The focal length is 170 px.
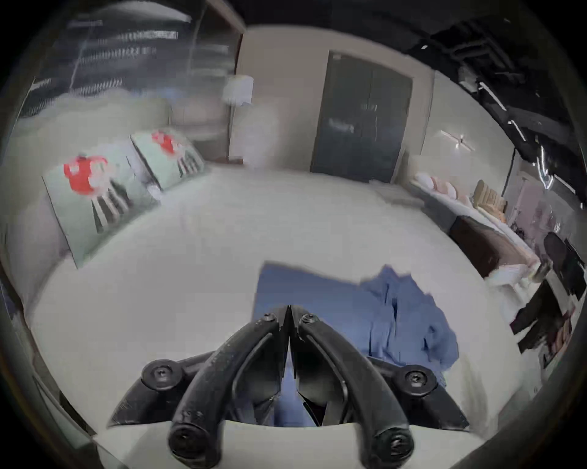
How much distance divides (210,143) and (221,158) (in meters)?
0.54

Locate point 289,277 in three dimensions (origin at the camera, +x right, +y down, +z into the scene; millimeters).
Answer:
(-11, 91, 353)

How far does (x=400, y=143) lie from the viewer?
2.30m

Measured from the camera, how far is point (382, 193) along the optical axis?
96.8 centimetres

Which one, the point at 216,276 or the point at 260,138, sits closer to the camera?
the point at 216,276

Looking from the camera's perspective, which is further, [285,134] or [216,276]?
[285,134]

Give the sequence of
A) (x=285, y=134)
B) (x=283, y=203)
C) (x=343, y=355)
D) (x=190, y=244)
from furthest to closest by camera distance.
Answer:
(x=285, y=134) → (x=283, y=203) → (x=190, y=244) → (x=343, y=355)

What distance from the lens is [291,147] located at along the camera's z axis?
8.173 ft

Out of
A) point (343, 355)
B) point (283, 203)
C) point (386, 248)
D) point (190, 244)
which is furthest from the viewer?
point (283, 203)

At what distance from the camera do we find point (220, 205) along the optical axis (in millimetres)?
575

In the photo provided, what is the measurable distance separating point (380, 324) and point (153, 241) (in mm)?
566

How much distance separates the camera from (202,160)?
36.27 inches

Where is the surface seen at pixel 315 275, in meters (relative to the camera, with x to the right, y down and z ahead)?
(0.046, 0.090, 0.369)

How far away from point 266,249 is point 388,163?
2966 millimetres

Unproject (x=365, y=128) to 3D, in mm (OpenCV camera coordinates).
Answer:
(1122, -1663, 2245)

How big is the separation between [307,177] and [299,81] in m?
2.09

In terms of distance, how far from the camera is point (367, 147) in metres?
2.41

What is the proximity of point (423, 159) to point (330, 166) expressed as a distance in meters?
1.64

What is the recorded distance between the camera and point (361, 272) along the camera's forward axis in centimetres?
39.6

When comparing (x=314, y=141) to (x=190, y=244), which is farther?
(x=314, y=141)

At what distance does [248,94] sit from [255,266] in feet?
6.94

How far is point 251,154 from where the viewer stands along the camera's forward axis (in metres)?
2.55

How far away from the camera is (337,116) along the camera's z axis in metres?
2.18
